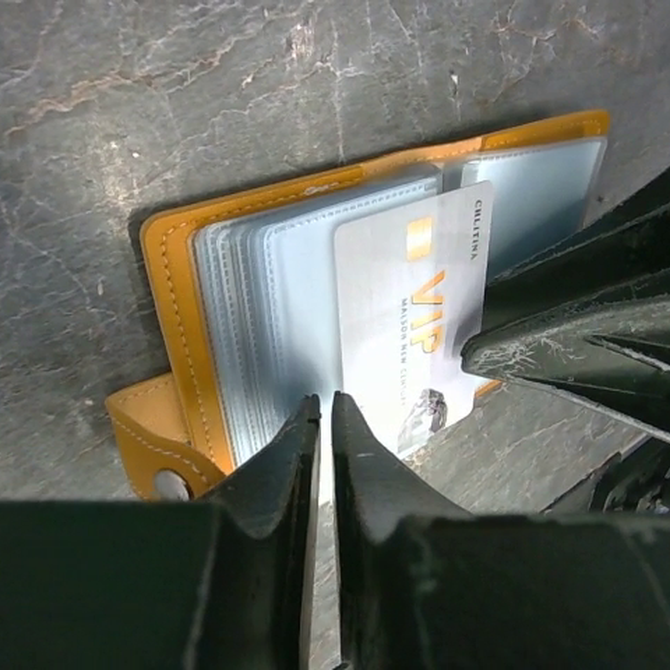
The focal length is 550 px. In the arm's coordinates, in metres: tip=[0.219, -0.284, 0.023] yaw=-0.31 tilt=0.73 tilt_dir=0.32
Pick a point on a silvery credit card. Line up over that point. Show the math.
Silvery credit card: pixel (411, 261)
Where the gripper would land: (290, 383)
Gap right in the picture ≈ 0.030 m
Gap up in the picture ≈ 0.036 m
Picture right, in the arm's axes = (cos(yaw), sin(yaw)) = (cos(-0.31), sin(-0.31)) = (0.952, -0.305)
Picture up, in the arm's axes = (-sin(yaw), cos(yaw)) = (0.305, 0.952)
Move = gap right · picture right + gap up · picture up = 0.030 · (0.952, -0.305) + 0.036 · (0.305, 0.952) = (0.040, 0.025) m
New position = tip + move = (0.219, -0.284) + (0.040, 0.025) = (0.259, -0.259) m
Distance to move = √(0.040² + 0.025²) = 0.047 m
Lined up before moving (within 0.02 m)? 0.047 ≥ 0.02, so no
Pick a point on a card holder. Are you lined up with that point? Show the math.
Card holder: pixel (169, 425)
Where the gripper would land: (290, 383)
Gap right in the picture ≈ -0.038 m
Gap up in the picture ≈ 0.003 m
Picture right, in the arm's axes = (cos(yaw), sin(yaw)) = (cos(-0.31), sin(-0.31)) = (0.952, -0.305)
Picture up, in the arm's axes = (-sin(yaw), cos(yaw)) = (0.305, 0.952)
Move = gap right · picture right + gap up · picture up = -0.038 · (0.952, -0.305) + 0.003 · (0.305, 0.952) = (-0.035, 0.014) m
New position = tip + move = (0.219, -0.284) + (-0.035, 0.014) = (0.184, -0.270) m
Distance to move = √((-0.035)² + 0.014²) = 0.038 m
Lined up (within 0.02 m)? 0.038 ≥ 0.02, so no
